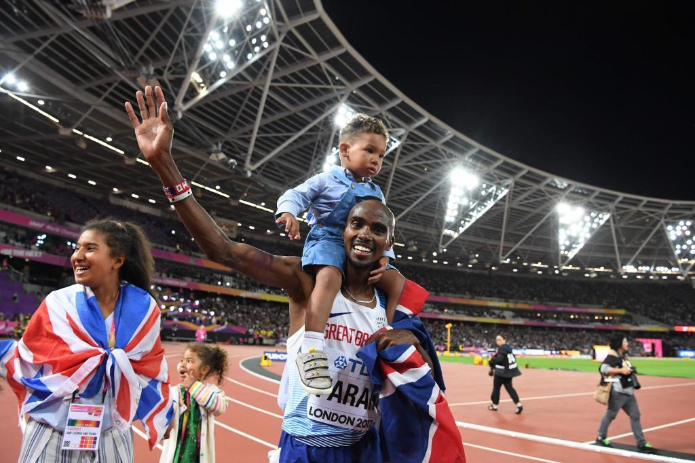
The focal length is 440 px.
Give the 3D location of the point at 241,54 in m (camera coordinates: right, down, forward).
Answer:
(-4.53, -7.54, 18.73)

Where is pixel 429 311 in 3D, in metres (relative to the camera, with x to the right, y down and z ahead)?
(10.45, 10.10, 55.62)

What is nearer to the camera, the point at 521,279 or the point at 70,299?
the point at 70,299

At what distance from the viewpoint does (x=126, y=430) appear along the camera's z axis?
2404 millimetres

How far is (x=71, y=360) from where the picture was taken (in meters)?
2.18

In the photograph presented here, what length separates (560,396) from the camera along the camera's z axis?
14.2m

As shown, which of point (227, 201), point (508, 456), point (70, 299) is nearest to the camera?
point (70, 299)

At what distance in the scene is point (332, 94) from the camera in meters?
23.2

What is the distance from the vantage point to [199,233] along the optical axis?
1.81 m

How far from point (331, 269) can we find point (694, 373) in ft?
101

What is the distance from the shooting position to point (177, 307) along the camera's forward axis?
35375mm

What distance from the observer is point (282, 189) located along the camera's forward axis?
100 feet

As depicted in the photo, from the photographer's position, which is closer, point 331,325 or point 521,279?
point 331,325

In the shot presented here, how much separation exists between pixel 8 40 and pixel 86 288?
19.6 m

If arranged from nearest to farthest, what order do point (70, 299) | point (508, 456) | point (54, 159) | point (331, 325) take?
point (331, 325), point (70, 299), point (508, 456), point (54, 159)

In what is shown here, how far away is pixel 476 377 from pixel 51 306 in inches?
780

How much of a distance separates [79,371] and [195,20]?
18.3 metres

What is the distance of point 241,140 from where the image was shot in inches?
1032

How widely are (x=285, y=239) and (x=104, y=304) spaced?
161 ft

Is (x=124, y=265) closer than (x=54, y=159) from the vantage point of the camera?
Yes

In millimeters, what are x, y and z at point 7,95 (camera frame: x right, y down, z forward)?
(-16265, -6503, 20984)

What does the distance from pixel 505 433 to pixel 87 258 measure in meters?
8.00

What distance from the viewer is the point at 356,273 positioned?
208 centimetres
